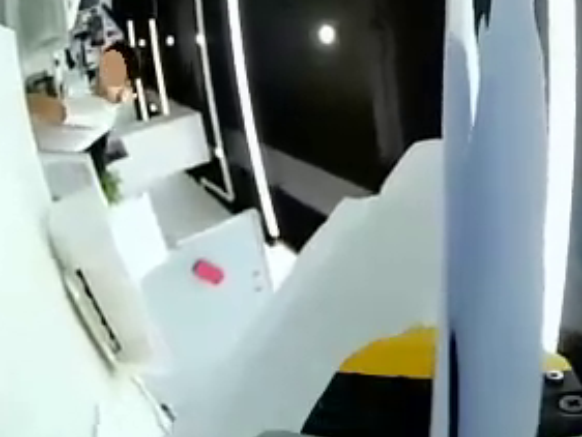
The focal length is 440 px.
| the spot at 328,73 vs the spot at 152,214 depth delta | 2.10 meters |
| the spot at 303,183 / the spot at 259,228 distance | 2.82 meters |
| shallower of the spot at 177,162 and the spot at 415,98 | the spot at 415,98 |
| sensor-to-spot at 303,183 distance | 4.29 meters |
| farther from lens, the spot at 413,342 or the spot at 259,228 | the spot at 259,228 |
